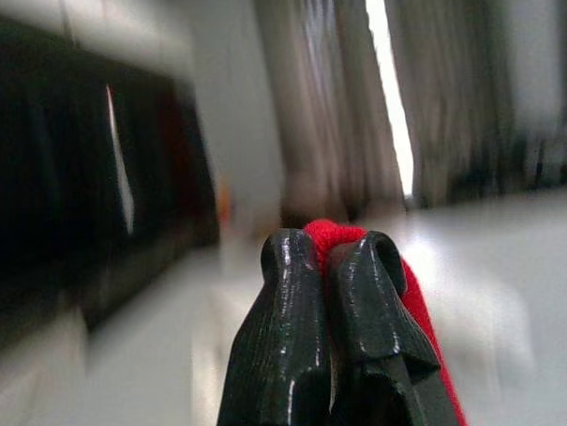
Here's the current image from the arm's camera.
The real-world distance between pixel (x=307, y=310) and pixel (x=379, y=303) is approximately 1.3 centimeters.
The depth at pixel (x=334, y=270) is 7.9 centimeters.
The camera is separated from pixel (x=351, y=272) by 7.5 centimeters.
The distance between the lens and pixel (x=307, y=310) is 6.7 centimeters.
The distance from the camera to pixel (x=347, y=269) is 7.6 centimeters.
Seen from the camera, pixel (x=379, y=303) lies at a depth of 6.7 centimeters.
The estimated distance from pixel (x=333, y=275) to pixel (x=278, y=254) is 1.4 centimeters.
Along the camera's viewing axis, pixel (x=333, y=275) is 7.9 centimeters out.
